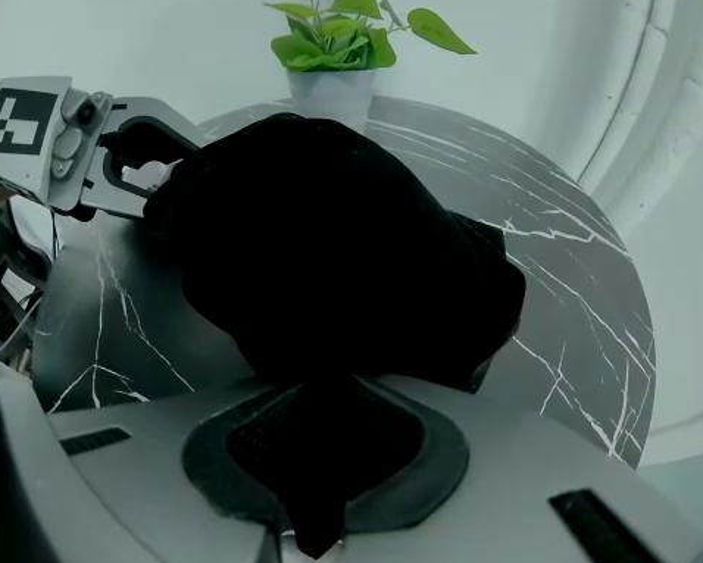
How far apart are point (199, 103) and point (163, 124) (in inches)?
18.01

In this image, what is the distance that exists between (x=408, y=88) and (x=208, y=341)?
0.693 metres

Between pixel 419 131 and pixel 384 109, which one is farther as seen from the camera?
pixel 384 109

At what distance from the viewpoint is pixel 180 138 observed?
0.451 feet

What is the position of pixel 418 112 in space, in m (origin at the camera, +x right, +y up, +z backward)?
(0.147, 0.350, -0.384)

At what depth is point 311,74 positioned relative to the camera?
160mm

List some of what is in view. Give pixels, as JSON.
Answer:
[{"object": "black bag", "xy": [303, 241]}]

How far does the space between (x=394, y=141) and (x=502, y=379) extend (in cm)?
31.0

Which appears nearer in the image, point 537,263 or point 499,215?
point 537,263

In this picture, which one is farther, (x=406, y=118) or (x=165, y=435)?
(x=406, y=118)

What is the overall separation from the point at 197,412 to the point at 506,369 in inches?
6.17

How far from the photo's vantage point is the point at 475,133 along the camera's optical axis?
1.118 feet

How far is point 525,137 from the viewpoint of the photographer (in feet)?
1.972

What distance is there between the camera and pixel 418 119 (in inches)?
13.92

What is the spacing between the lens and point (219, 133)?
12.18 inches

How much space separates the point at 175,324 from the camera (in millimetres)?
124

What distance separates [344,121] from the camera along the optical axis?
214mm

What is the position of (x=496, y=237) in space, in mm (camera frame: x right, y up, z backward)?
(131, 37, -180)
